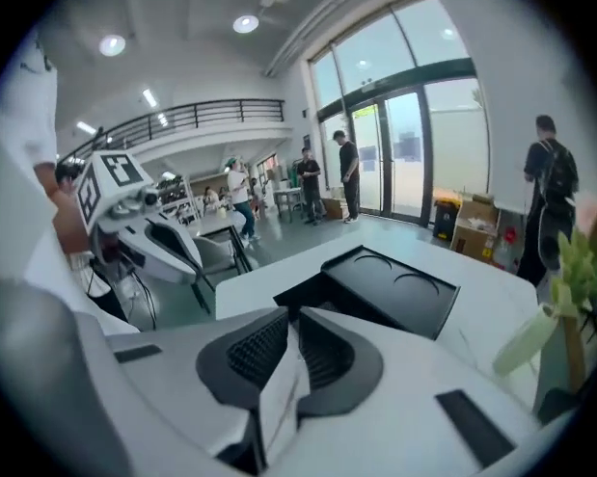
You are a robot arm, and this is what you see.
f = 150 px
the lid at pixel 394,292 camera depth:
22 centimeters
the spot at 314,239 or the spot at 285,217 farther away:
the spot at 285,217
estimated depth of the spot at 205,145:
297 centimeters
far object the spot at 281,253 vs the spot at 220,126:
the spot at 220,126
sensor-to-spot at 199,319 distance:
122 centimeters
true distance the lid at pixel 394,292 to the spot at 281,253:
206 centimeters
